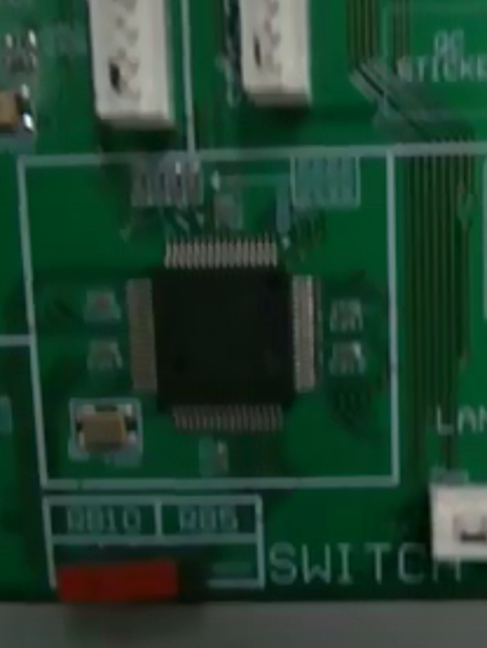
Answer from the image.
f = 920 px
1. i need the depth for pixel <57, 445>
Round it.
3 inches
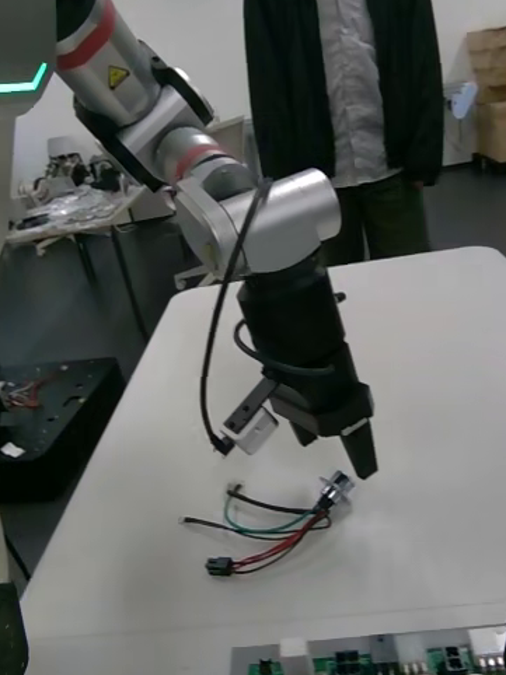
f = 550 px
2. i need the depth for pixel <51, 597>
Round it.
21 inches
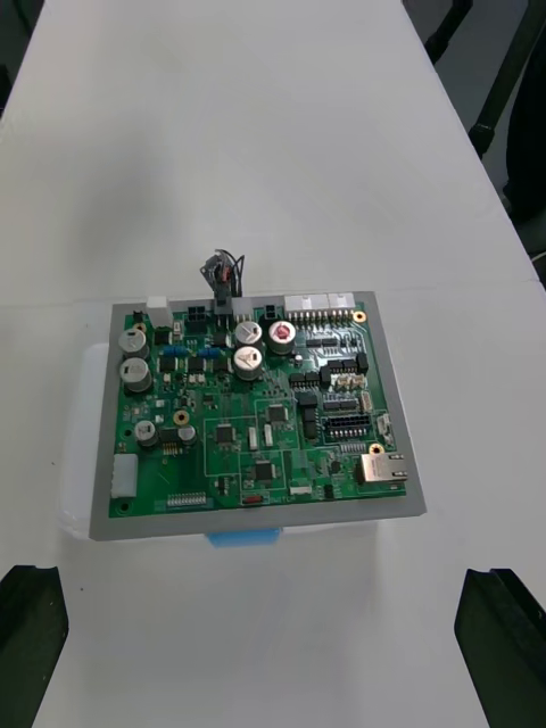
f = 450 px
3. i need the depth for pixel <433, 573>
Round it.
15 inches
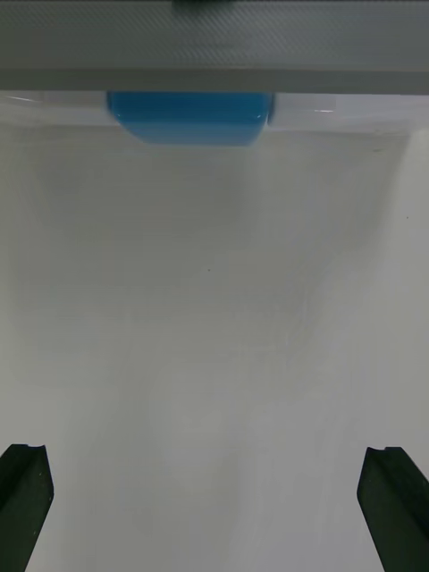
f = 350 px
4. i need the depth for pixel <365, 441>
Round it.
9 inches
